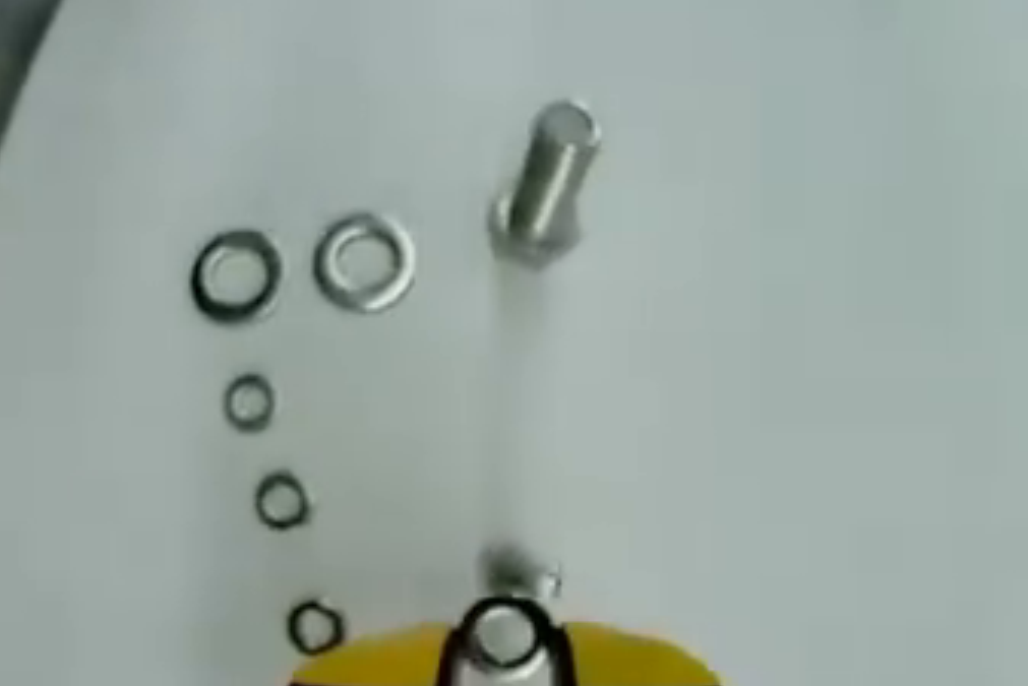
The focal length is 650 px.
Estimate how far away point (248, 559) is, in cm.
18.7
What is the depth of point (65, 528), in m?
0.180
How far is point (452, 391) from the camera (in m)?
0.210
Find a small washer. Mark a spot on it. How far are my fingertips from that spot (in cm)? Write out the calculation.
Where the fingertips would meet: at (503, 638), depth ≈ 12.5 cm
Small washer: at (373, 297), depth ≈ 21.6 cm
Ahead = object depth - fingertip depth = 21.6 - 12.5 = 9.1 cm
Right of the fingertips ≈ -4.1 cm
Down from the fingertips ≈ -7.7 cm
Distance = sqrt(ahead^2 + right^2 + down^2) = sqrt(9.1^2 + (-4.1)^2 + (-7.7)^2) = 12.6 cm
